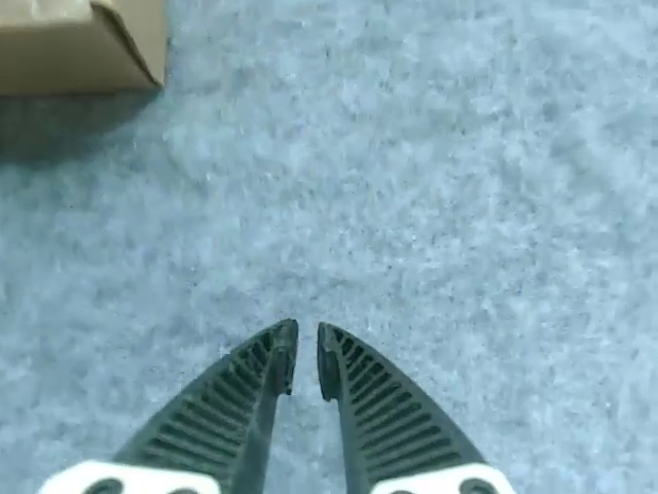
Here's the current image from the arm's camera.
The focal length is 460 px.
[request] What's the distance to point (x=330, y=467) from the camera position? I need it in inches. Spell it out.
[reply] five inches
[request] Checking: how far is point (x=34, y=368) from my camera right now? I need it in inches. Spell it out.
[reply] five inches
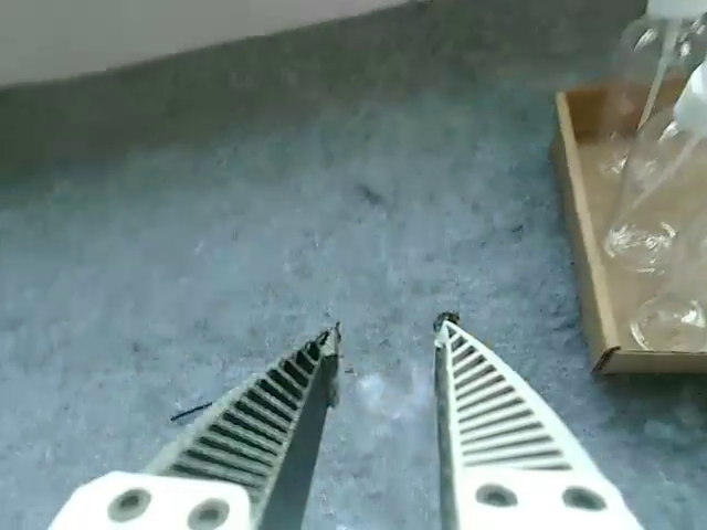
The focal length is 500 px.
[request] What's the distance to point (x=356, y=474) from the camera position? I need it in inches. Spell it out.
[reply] ten inches
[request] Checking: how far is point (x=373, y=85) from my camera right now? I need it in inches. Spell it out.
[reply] fifteen inches
